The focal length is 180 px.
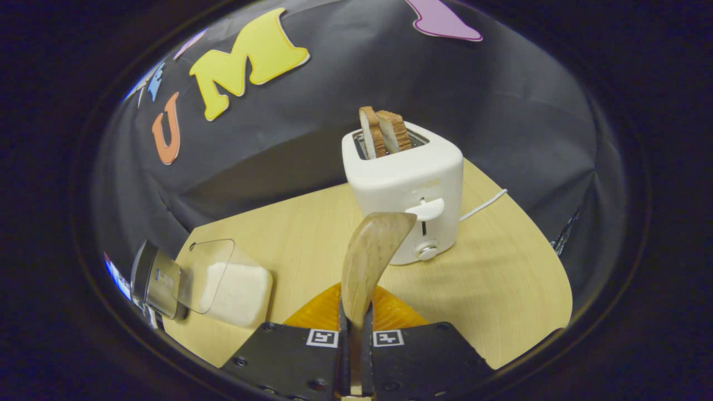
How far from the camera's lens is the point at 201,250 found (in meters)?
0.303

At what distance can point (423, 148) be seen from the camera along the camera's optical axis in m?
0.163

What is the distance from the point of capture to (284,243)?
1.181 ft

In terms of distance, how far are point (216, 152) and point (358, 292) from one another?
0.563 meters

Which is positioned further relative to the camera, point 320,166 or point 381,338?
point 320,166

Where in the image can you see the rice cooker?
(151,280)

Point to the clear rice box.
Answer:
(234, 285)

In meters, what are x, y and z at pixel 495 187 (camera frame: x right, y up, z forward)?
(0.279, 0.067, 0.276)

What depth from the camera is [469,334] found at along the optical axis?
132 mm

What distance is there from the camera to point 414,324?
80 millimetres

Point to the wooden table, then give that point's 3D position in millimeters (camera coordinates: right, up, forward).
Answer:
(501, 278), at (192, -90, 166)

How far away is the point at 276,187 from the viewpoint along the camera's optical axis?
48.5 centimetres

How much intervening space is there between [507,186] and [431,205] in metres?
0.401

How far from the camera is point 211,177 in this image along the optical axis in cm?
45.8

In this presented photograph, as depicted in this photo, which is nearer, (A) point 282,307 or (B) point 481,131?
(A) point 282,307

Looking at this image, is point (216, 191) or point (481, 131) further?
point (216, 191)

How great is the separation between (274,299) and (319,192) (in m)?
0.323

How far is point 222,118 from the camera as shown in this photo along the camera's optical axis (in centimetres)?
31.2

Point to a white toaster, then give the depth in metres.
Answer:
(406,186), 0.153 metres

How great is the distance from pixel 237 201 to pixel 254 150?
254 mm

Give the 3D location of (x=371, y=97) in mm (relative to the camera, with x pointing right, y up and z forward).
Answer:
(34, 255, 276)

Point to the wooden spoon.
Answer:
(371, 250)
